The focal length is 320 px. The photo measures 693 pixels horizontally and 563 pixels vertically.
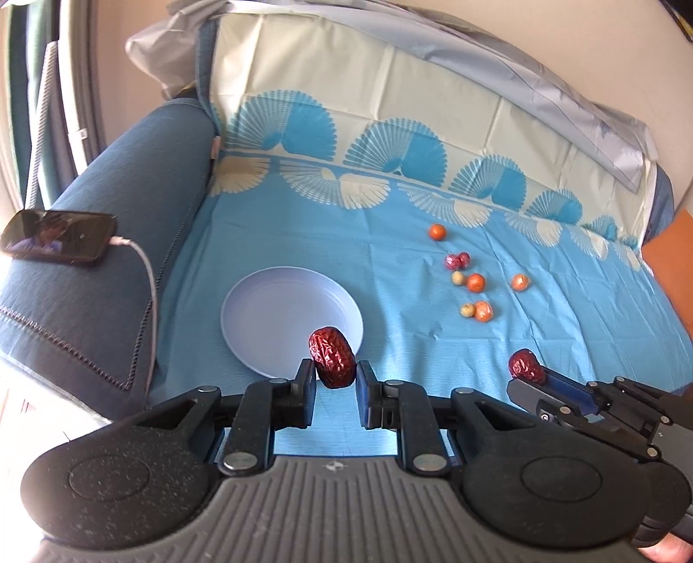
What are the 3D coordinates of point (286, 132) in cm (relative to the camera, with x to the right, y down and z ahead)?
(-11.9, -36.5, 68.0)

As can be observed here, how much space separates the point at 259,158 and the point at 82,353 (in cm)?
60.5

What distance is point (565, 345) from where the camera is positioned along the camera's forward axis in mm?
544

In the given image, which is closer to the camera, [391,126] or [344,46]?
[344,46]

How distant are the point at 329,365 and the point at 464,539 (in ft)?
0.362

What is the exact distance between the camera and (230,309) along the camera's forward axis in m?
0.429

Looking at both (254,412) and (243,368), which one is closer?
(254,412)

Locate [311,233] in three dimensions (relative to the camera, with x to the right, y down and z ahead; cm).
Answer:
(-5.0, -10.8, 61.1)

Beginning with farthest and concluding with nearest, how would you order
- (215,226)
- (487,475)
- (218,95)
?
(218,95), (215,226), (487,475)

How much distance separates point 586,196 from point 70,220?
1335 mm

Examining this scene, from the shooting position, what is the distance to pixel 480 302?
54.4 centimetres

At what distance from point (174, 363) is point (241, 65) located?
62.8 centimetres

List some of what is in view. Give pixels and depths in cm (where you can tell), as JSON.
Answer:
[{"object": "phone", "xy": [59, 237]}, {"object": "pale lilac plate", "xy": [277, 308], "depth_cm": 46.6}, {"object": "wrinkled red date", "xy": [331, 356], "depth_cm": 14.7}]

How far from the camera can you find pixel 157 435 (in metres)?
0.063

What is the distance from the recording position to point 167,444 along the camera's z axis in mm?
60

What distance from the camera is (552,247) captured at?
0.791m

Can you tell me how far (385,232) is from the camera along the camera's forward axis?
660 millimetres

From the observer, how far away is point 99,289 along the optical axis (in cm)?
27.1
